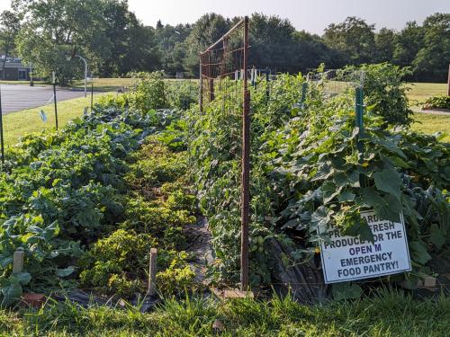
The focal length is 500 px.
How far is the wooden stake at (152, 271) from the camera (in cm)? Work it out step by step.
Opposite edges: (154, 247), (150, 295)
Real size across the view ≈ 32.1 cm
Apparent size = √((154 - 150)² + (295 - 247)²) = 48 px
Distance = focal length × real size / apparent size = 500 × 32.1 / 48 = 334.4 cm
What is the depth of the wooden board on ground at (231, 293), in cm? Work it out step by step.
Opposite edges: (211, 291), (254, 294)
Real size across the view ≈ 27.8 cm
Apparent size = √((254 - 211)² + (294 - 291)²) = 43 px
Distance = focal length × real size / apparent size = 500 × 27.8 / 43 = 323.3 cm
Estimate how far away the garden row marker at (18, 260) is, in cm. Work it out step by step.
Opposite edges: (18, 250), (17, 273)
Real size across the view ≈ 15.0 cm
Apparent size = √((18 - 17)² + (273 - 250)²) = 23 px
Distance = focal length × real size / apparent size = 500 × 15.0 / 23 = 326.1 cm
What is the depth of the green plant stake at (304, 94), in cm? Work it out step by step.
Opposite edges: (305, 81), (302, 107)
Real size across the view ≈ 32.7 cm
Apparent size = √((305 - 302)² + (107 - 81)²) = 26 px
Distance = focal length × real size / apparent size = 500 × 32.7 / 26 = 628.8 cm
